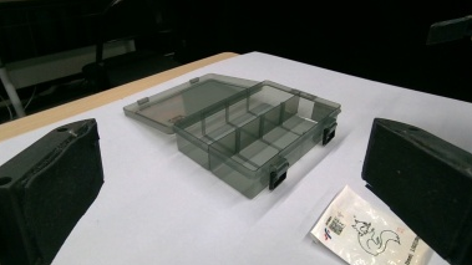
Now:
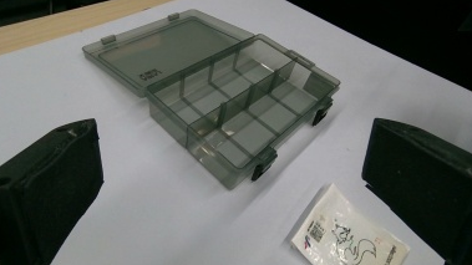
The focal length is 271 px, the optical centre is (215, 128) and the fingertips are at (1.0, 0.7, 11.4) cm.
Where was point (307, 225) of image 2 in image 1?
[325, 219]
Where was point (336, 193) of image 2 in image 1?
[352, 193]
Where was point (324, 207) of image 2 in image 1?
[340, 205]
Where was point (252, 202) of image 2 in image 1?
[272, 207]
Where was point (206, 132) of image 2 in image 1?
[226, 156]
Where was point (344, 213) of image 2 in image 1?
[362, 210]
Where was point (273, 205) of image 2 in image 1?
[292, 209]
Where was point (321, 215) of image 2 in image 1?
[339, 212]
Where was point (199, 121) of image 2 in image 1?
[219, 144]
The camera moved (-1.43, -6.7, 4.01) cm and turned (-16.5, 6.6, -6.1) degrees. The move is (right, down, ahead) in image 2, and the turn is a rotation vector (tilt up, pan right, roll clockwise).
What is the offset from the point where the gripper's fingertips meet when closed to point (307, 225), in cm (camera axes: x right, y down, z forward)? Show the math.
In image 1: (325, 219)
Lens distortion: small
With the camera's turn undone = (325, 219) rotated by (16.5, -6.6, 6.1) degrees = (280, 145)
Shift in y = 145 - 225 = -80 px
Pixels from centre = 145 - 128 = 17 px
Depth = (focal length * move down - pixels from centre * move ahead) / shift = (271 * (-6.7) - 17 * 4.01) / (-80) = (-1815.7 - 68.17) / (-80) = -1883.87 / (-80) = 23.5 cm
Right of the camera = (x - centre x) * depth / focal length = (307 - 215) * 23.5 / 271 = 8.0 cm
Down from the camera = (y - centre y) * depth / focal length = (225 - 128) * 23.5 / 271 = 8.4 cm
Offset = (right, down, depth) - fingertips = (8.0, 8.4, 23.5) - (1.0, 0.7, 11.4) = (7.0, 7.7, 12.1) cm
Is that point where the fingertips would close? no
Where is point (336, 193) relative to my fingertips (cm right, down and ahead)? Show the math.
In image 1: (352, 193)
Lens distortion: small
With the camera's turn undone = (352, 193) rotated by (16.5, -6.6, 6.1) degrees = (308, 124)
Shift in y = 124 - 193 = -69 px
Pixels from centre = 124 - 128 = -4 px
Depth = (focal length * move down - pixels from centre * move ahead) / shift = (271 * (-6.7) - (-4) * 4.01) / (-69) = (-1815.7 - (-16.04)) / (-69) = -1799.66 / (-69) = 26.1 cm
Right of the camera = (x - centre x) * depth / focal length = (336 - 215) * 26.1 / 271 = 11.7 cm
Down from the camera = (y - centre y) * depth / focal length = (193 - 128) * 26.1 / 271 = 6.3 cm
Offset = (right, down, depth) - fingertips = (11.7, 6.3, 26.1) - (1.0, 0.7, 11.4) = (10.7, 5.6, 14.7) cm
Is that point where the fingertips would close? no
